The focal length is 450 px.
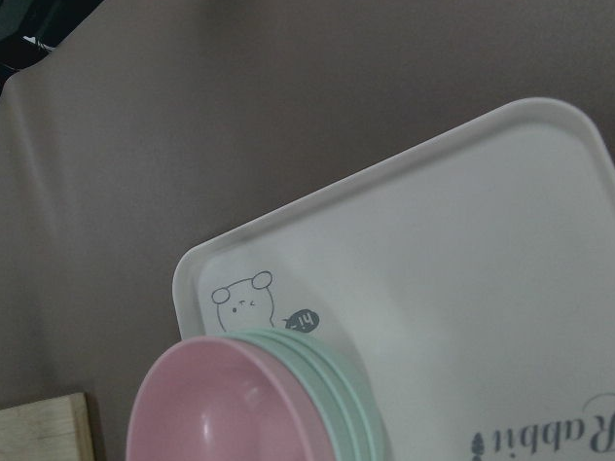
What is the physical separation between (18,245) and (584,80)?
54.8 cm

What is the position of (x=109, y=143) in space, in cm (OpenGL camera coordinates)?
(-18.9, 8.3, -43.1)

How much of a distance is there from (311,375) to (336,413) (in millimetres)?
21

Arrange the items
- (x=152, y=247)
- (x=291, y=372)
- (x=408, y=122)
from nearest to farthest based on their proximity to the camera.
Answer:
(x=291, y=372) < (x=408, y=122) < (x=152, y=247)

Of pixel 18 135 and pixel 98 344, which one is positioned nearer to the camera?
pixel 98 344

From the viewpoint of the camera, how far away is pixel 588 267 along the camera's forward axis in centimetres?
23.2

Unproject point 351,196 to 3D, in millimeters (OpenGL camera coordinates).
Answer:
(30, 22, -300)

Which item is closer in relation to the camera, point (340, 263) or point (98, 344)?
point (340, 263)

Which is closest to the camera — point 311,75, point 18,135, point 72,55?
point 311,75

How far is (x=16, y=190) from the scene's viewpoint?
0.509 meters

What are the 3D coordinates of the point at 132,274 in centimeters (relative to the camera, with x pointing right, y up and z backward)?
(-15.7, -4.0, -40.7)

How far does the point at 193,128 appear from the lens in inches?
14.85

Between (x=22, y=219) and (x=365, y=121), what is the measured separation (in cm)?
41.0

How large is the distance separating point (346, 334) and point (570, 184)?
0.520 ft

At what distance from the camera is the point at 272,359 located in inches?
8.54

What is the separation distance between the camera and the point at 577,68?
0.240 meters

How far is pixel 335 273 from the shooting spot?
30.4cm

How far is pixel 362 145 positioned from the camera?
0.300m

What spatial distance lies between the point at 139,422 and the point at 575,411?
9.26 inches

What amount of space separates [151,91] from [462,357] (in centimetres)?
33.6

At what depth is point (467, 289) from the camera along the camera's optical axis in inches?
10.28

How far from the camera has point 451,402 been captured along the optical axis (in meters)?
0.263
